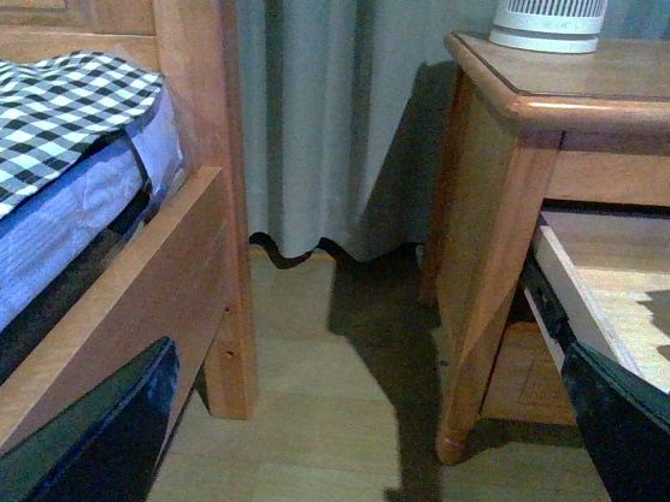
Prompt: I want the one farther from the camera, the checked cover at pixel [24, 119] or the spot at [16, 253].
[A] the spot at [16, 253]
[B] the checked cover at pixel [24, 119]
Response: B

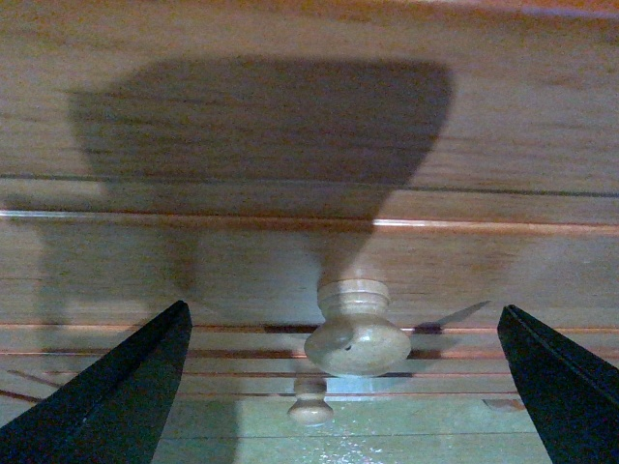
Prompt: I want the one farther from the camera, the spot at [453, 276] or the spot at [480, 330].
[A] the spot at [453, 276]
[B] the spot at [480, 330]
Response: B

